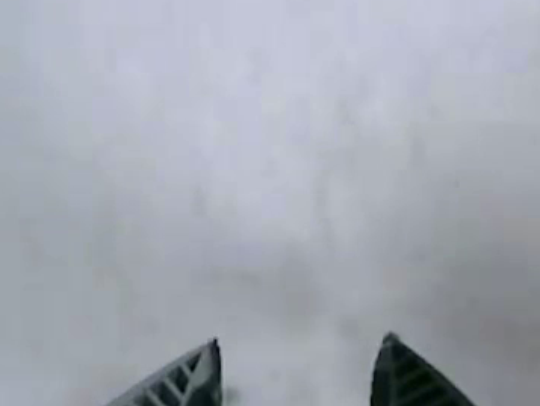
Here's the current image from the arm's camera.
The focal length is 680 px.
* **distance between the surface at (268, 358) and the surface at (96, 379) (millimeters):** 39
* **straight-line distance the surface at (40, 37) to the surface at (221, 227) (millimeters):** 59
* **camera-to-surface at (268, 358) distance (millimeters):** 149
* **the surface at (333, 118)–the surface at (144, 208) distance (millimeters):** 46
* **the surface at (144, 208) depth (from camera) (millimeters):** 152
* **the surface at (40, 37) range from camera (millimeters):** 156
